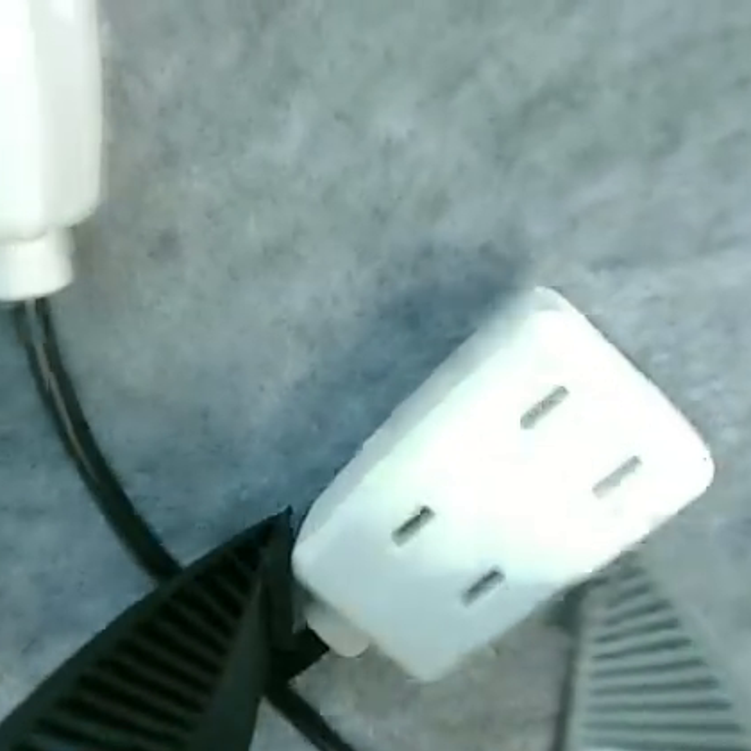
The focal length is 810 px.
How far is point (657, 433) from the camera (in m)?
0.091
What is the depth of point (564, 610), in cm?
11.1
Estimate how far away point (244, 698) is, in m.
0.108
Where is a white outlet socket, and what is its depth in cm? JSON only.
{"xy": [505, 483], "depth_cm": 9.6}
